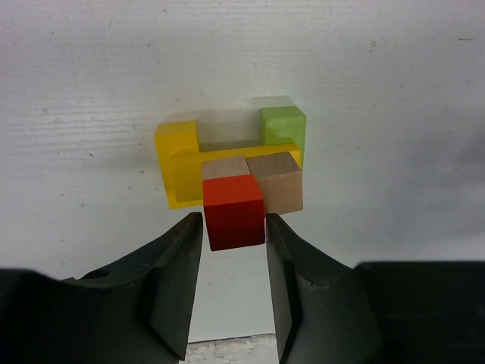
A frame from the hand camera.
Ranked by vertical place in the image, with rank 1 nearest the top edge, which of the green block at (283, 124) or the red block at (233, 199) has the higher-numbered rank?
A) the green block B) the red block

B

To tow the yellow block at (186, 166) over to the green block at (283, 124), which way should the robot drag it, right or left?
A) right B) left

A

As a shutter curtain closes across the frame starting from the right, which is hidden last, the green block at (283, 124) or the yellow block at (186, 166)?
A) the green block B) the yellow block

B

